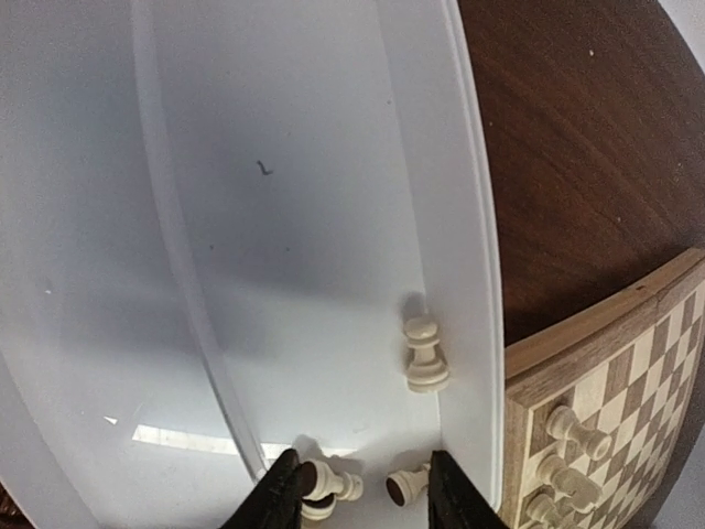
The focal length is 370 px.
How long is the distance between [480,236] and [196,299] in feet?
0.29

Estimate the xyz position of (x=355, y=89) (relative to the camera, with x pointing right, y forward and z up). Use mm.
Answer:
(-3, 114, 62)

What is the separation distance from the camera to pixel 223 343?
11.3 cm

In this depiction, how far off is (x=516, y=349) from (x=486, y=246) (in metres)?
0.07

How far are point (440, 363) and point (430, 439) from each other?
0.149ft

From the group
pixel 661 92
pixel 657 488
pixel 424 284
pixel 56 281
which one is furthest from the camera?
pixel 657 488

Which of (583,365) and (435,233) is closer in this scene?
(435,233)

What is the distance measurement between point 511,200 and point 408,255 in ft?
0.19

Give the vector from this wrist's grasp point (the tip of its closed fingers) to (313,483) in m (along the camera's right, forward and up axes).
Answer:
(-0.019, 0.028, -0.023)

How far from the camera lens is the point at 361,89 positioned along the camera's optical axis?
0.12 meters

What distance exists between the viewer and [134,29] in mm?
83

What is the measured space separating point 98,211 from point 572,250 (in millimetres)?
205

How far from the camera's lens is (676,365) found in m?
0.22

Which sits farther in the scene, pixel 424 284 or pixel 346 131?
pixel 424 284

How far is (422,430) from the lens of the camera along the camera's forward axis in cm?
15.1

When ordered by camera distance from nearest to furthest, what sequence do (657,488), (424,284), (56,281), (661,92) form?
1. (56,281)
2. (424,284)
3. (661,92)
4. (657,488)

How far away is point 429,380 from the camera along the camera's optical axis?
0.434 ft

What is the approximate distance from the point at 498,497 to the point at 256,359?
4.72 inches

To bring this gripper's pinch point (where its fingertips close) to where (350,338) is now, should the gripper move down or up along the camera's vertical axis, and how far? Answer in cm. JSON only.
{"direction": "up", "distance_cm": 3.1}

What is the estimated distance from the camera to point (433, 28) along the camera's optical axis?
95mm

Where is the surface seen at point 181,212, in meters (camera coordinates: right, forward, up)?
(-0.054, 0.101, 0.019)

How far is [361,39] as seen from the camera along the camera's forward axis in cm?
11.1

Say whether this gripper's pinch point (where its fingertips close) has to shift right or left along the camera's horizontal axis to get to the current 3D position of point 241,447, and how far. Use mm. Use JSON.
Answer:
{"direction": "left", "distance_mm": 46}

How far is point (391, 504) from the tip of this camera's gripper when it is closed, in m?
0.09

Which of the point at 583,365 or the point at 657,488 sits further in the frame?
the point at 657,488

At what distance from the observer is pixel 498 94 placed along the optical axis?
0.14 m

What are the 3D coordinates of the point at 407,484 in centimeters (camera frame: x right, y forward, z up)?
(1.9, 14.6, -9.2)
